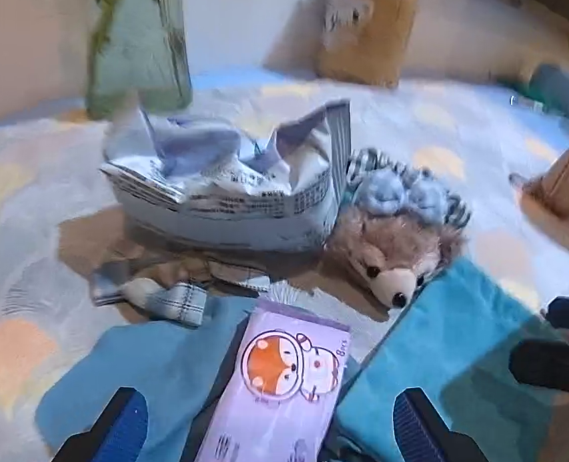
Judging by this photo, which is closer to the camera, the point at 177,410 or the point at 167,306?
the point at 177,410

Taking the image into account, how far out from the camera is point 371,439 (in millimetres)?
128

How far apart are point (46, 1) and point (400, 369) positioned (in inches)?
14.78

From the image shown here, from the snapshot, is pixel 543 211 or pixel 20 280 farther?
pixel 543 211

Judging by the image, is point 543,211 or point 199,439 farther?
point 543,211

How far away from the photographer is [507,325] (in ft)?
0.62

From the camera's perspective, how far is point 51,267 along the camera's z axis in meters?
0.18

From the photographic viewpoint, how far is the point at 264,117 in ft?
1.04

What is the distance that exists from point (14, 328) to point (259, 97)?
26.9 cm

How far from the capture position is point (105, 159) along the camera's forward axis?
157 mm

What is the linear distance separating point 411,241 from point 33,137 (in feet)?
0.90

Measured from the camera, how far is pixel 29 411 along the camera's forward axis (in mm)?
127

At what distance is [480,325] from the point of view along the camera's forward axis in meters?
0.19

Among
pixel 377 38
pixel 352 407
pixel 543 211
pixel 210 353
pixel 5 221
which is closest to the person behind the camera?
pixel 352 407

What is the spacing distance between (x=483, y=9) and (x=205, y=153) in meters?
0.59

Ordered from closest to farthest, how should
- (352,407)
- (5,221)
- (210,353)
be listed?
(352,407) < (210,353) < (5,221)

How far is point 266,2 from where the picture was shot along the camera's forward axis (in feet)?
1.25

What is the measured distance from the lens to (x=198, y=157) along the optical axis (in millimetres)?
166

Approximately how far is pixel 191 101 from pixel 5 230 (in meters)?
0.20

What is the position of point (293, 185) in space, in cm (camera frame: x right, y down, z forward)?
(0.3, -1.6, 14.5)

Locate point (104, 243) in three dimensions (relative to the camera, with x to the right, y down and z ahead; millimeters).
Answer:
(-93, 4, 200)

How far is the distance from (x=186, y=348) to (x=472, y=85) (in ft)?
1.86

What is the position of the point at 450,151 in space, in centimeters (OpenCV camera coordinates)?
(14.5, -7.3, 33.7)
